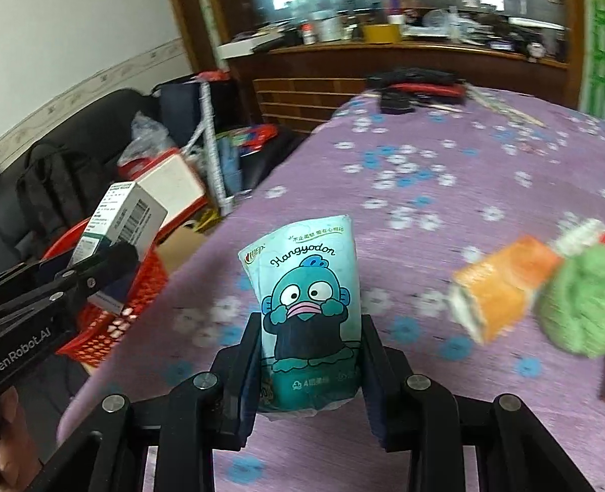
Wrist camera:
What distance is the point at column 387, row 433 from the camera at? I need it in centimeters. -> 6.6 cm
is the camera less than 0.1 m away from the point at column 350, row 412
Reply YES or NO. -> NO
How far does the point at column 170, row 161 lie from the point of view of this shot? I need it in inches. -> 35.4 in
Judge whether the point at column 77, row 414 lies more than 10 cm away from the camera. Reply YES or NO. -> YES
